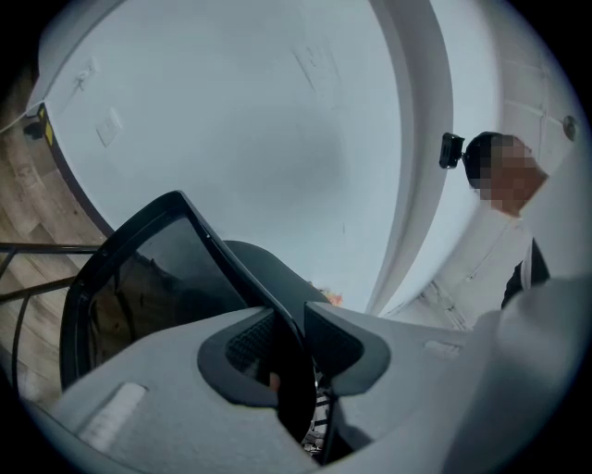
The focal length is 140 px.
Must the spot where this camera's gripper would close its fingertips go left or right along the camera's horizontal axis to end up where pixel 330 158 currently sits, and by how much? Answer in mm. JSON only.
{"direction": "right", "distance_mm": 122}

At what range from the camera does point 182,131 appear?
279 mm

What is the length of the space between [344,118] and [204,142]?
44.3 cm

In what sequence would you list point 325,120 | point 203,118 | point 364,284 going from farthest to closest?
point 364,284, point 325,120, point 203,118

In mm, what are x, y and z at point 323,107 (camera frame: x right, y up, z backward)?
(92, 392, -337)

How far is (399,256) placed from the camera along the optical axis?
3.351 ft

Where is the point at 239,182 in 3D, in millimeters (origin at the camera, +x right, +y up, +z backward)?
(-177, 170, -422)

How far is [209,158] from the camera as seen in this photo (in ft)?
1.153

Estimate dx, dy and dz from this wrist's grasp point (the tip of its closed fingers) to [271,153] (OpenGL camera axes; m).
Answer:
(-0.076, 0.306, -0.283)

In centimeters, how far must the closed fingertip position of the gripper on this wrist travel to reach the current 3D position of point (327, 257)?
70.4

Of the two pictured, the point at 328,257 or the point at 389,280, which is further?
the point at 389,280

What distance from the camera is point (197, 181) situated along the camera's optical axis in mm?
379

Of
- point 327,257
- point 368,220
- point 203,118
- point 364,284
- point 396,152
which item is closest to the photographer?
point 203,118

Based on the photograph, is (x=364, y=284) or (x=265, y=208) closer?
(x=265, y=208)

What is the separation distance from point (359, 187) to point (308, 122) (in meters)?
0.333

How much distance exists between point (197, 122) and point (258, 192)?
0.286 m

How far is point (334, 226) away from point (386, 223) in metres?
0.375

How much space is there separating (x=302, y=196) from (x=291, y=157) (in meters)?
0.149

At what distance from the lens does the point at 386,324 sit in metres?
0.064

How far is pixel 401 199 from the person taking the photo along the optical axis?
2.160 feet

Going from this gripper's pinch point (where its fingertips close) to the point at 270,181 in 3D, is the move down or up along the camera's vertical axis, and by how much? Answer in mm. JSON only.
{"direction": "up", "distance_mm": 231}

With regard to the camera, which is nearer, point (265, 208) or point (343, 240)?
point (265, 208)

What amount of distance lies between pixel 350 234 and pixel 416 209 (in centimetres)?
48.1

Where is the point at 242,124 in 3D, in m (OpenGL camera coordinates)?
(-0.143, 0.313, -0.321)

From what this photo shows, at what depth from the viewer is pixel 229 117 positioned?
0.980 feet

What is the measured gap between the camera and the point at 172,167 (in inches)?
12.81

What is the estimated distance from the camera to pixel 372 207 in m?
0.640
